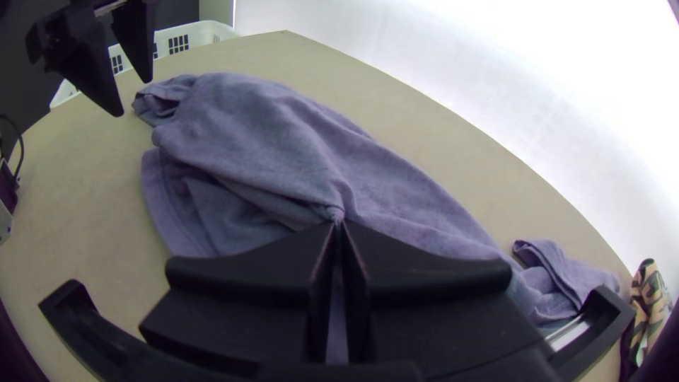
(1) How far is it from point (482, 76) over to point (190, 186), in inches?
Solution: 16.8 in
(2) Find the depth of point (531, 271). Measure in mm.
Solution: About 144 mm.
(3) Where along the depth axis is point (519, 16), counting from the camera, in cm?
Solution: Around 24.6 cm.
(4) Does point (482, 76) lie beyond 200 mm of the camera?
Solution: yep
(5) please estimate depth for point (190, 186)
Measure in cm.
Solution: About 14.8 cm from the camera.
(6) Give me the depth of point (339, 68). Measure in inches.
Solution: Approximately 15.6 in.
